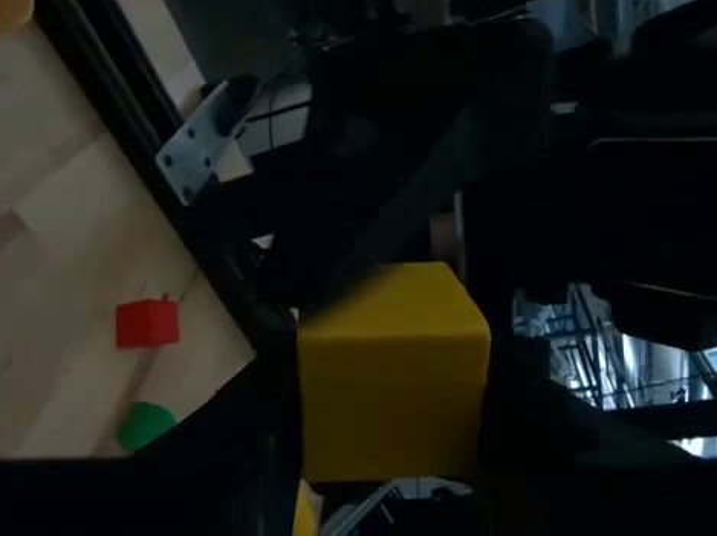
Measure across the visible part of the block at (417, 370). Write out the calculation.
True size ≈ 3.0 cm
Edges: (300, 376), (486, 367)
Size in the image = sqrt((486 - 300)^2 + (376 - 367)^2) = 186 px
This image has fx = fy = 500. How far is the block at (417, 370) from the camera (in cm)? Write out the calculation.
Depth = focal length * true size / size in the image = 500 * 3.0 / 186 = 8.1 cm
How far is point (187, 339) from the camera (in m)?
0.415
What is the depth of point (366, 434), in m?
0.079
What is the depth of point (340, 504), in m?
0.608
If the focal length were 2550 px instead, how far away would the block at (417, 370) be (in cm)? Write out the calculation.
Depth = focal length * true size / size in the image = 2550 * 3.0 / 186 = 41.1 cm
